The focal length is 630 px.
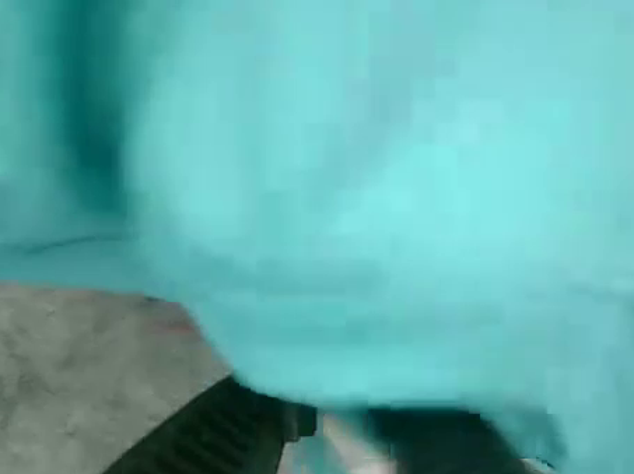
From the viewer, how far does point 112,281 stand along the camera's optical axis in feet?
0.45

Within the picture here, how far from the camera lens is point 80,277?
0.454 ft

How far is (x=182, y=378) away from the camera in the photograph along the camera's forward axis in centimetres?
16.1

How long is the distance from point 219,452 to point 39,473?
0.10m

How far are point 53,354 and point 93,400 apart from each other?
1.6 centimetres

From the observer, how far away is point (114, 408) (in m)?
0.17

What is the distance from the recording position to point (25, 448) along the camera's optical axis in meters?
0.17

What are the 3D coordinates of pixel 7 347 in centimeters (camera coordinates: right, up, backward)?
(-7.5, -2.7, -15.9)

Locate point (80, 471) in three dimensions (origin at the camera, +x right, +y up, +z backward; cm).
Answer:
(-6.3, -6.3, -17.2)

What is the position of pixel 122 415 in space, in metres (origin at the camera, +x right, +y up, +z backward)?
(-0.050, -0.046, -0.166)

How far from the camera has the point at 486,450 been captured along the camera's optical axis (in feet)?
0.32

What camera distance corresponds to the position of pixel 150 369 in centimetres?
16.0

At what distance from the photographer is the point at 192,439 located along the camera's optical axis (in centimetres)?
10.1

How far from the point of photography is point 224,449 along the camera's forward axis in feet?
0.33
